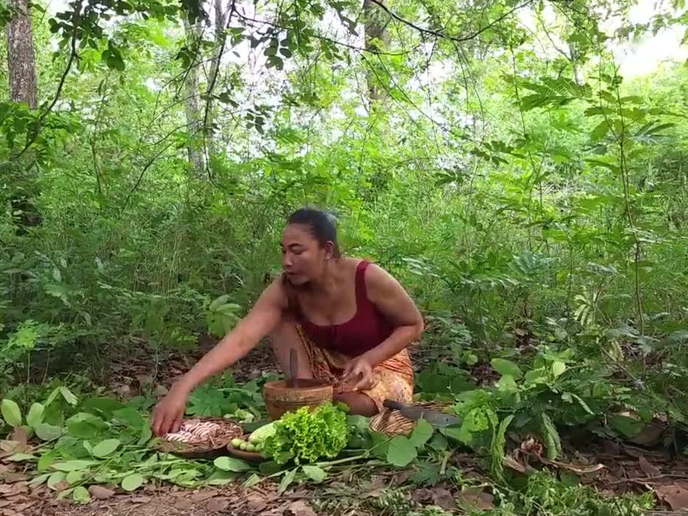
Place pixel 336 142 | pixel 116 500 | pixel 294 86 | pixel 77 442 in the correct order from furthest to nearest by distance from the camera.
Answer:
1. pixel 336 142
2. pixel 294 86
3. pixel 77 442
4. pixel 116 500

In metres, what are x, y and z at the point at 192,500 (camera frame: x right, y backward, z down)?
(-0.51, -2.23, 0.81)

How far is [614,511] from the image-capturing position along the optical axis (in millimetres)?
1717

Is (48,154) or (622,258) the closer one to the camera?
(622,258)

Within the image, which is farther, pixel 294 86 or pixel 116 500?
pixel 294 86

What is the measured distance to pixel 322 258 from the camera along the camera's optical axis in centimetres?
287

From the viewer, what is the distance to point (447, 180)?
4.25m

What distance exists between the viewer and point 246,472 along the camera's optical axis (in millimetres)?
2423

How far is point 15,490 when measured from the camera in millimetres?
2370

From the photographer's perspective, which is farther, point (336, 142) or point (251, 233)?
point (336, 142)

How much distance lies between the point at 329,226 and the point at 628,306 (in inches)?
55.3

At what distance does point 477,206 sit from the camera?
543cm

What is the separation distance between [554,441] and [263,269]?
2481mm

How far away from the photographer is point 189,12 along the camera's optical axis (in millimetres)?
3542

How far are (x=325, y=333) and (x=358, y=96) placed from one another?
361cm

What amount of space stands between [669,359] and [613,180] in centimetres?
141

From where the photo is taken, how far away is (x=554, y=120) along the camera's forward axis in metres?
3.49

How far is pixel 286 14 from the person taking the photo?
12.8ft

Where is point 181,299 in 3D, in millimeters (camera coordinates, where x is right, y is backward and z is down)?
(-926, -3791, 237)

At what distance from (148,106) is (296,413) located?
21.4 feet

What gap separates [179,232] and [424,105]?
3.62m

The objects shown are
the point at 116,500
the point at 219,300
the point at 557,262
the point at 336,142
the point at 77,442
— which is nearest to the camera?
the point at 116,500

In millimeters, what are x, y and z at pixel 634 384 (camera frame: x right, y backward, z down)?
(1071, -2462, 468)
